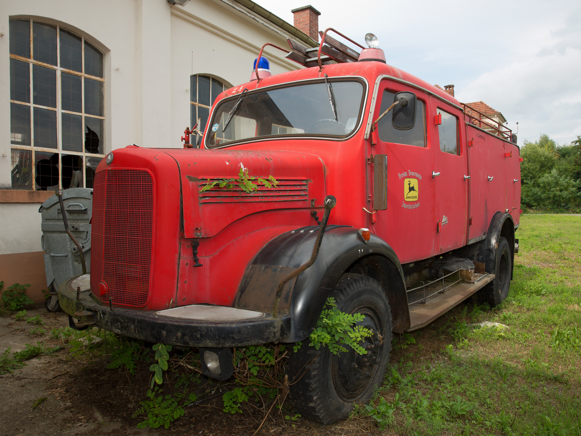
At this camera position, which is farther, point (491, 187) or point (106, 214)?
point (491, 187)

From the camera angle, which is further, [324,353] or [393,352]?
[393,352]

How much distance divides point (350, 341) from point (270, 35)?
326 inches

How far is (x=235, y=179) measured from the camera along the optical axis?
2391 millimetres

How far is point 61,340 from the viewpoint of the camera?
13.5 ft

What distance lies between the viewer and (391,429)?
8.01ft

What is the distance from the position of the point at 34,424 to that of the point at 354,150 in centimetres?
273

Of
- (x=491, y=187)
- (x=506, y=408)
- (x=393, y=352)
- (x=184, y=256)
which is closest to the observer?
(x=184, y=256)

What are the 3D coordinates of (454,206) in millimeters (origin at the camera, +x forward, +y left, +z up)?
(4127, -1681, 114)

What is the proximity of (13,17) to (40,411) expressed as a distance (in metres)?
4.85

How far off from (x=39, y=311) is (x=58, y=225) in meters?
1.18

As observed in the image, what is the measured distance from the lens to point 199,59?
7.55 m

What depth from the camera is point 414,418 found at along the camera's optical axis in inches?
100

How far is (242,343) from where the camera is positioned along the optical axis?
1.98m

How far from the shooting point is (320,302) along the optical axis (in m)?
2.26

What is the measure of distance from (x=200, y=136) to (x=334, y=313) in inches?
96.6

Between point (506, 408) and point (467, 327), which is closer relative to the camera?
point (506, 408)

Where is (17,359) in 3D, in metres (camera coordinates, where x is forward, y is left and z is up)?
(3.63, 2.37, -1.23)

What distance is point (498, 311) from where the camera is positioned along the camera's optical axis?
502 cm

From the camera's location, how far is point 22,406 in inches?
112

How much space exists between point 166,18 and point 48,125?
264 centimetres

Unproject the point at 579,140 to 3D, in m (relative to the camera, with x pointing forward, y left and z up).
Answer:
(37.08, -26.81, 7.20)

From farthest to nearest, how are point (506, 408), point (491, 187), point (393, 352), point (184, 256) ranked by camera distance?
point (491, 187)
point (393, 352)
point (506, 408)
point (184, 256)
